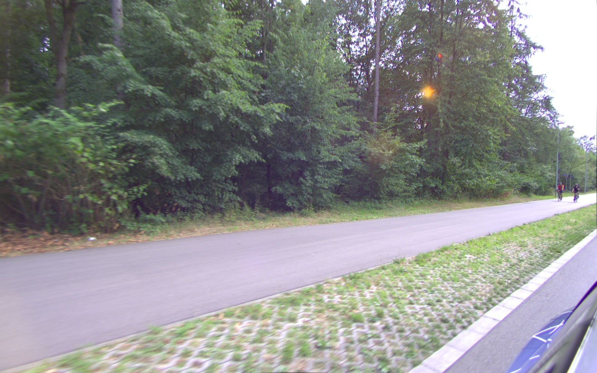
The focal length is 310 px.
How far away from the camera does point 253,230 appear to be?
7926 millimetres

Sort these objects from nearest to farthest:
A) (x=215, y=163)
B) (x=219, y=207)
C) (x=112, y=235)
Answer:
(x=112, y=235), (x=215, y=163), (x=219, y=207)

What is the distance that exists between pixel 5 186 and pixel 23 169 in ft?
1.95

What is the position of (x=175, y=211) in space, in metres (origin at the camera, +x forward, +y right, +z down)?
(10.13, -3.90, 0.90)

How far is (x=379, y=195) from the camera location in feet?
52.9

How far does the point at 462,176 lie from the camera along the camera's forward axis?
1060 inches

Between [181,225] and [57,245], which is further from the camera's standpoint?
[181,225]

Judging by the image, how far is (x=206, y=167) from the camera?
905 cm

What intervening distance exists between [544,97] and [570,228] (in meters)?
26.2

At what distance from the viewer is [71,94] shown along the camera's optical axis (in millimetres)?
8998

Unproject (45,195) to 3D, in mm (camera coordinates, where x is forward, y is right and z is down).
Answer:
(6333, -5115, 239)

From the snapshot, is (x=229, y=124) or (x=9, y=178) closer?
(x=9, y=178)

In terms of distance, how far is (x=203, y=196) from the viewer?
10.2 metres

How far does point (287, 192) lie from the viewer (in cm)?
1159

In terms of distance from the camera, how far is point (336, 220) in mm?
10482

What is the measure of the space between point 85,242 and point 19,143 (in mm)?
2279

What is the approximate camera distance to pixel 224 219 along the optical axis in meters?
9.35

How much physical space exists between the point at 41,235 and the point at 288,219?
6120 millimetres

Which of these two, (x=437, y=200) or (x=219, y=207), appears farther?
(x=437, y=200)

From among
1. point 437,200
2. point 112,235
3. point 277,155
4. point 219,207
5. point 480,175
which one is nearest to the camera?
point 112,235

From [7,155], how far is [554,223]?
16.3 meters

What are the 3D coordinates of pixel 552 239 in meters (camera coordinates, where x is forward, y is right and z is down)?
(8.37, 6.99, 1.46)

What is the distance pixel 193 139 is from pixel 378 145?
974 cm
